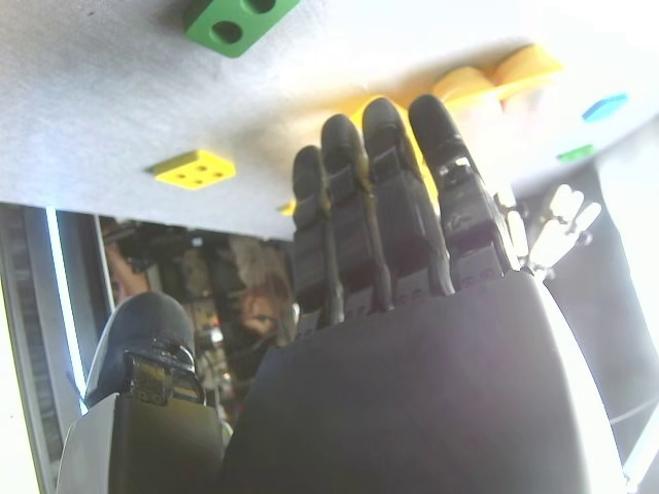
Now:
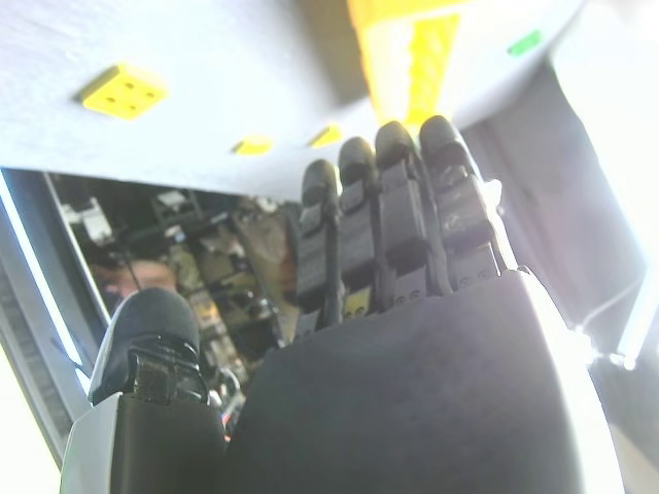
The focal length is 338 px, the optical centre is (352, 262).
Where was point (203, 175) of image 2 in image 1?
[242, 223]
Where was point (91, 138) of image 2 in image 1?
[150, 195]
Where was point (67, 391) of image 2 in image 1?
[66, 416]
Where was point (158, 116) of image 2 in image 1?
[218, 185]
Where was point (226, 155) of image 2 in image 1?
[269, 212]
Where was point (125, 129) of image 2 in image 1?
[184, 191]
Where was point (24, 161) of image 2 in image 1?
[82, 206]
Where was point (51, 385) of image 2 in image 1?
[52, 407]
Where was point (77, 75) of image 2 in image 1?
[156, 155]
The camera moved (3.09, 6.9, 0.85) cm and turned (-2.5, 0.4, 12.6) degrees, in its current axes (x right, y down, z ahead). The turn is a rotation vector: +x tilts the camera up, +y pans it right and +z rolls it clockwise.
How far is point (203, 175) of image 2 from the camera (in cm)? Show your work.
In image 1: (242, 223)
Lens distortion: small
With the camera's turn undone = (242, 223) rotated by (2.5, -0.4, -12.6) degrees = (231, 233)
Disparity in y = 233 - 175 = 58 px
Pixels from centre = 233 - 262 = -29 px
Depth = (focal length × move down - pixels from centre × move ahead) / disparity = (338 × 6.9 - (-29) × 0.85) / 58 = (2332.2 - (-24.65)) / 58 = 2356.85 / 58 = 40.6 cm
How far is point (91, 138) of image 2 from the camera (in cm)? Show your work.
In image 1: (150, 195)
Lens distortion: small
With the camera's turn undone = (150, 195) rotated by (2.5, -0.4, -12.6) degrees = (134, 226)
Disparity in y = 226 - 138 = 88 px
Pixels from centre = 226 - 262 = -36 px
Depth = (focal length × move down - pixels from centre × move ahead) / disparity = (338 × 6.9 - (-36) × 0.85) / 88 = (2332.2 - (-30.6)) / 88 = 2362.8 / 88 = 26.9 cm
